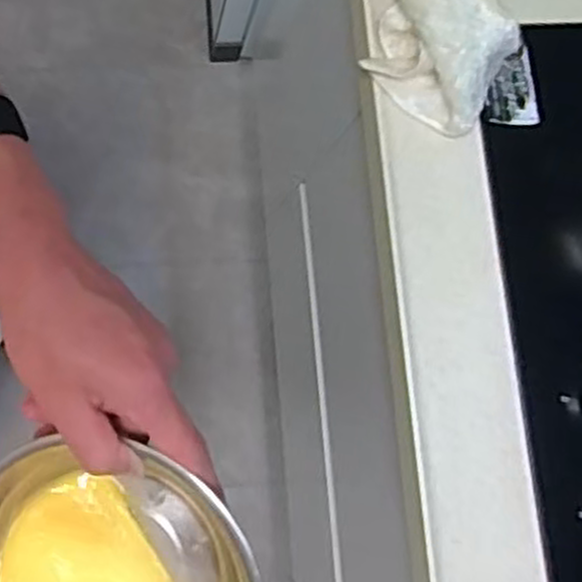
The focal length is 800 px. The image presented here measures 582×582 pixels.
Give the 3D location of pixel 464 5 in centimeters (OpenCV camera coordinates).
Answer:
(15.2, -25.2, 70.4)

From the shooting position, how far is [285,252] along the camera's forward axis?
5.011 ft

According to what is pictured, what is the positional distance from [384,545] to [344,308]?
1.315ft

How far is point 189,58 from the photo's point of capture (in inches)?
61.12

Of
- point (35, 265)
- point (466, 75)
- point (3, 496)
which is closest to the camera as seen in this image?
point (35, 265)

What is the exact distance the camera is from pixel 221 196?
155.7 cm

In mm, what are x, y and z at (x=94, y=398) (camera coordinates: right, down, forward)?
(-96, 52, 391)

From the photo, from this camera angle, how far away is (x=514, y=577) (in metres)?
0.725

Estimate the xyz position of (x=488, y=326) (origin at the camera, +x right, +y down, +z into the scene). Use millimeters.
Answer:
(165, 27, 732)

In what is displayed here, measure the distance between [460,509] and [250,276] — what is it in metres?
0.866

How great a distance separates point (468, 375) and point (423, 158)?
195mm

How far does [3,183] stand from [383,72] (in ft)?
1.453

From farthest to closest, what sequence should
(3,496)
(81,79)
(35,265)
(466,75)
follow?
(81,79) → (466,75) → (3,496) → (35,265)

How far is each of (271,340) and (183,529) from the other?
1045mm

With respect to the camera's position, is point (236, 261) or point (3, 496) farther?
point (236, 261)

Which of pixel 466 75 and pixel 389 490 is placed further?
pixel 389 490

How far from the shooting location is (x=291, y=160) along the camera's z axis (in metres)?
1.526

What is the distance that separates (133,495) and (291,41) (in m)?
1.246

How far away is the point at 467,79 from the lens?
714mm

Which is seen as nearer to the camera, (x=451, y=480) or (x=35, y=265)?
(x=35, y=265)

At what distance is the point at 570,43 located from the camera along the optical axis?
795 millimetres

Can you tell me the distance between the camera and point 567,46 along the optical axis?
2.613 feet

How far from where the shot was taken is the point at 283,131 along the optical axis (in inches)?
60.02
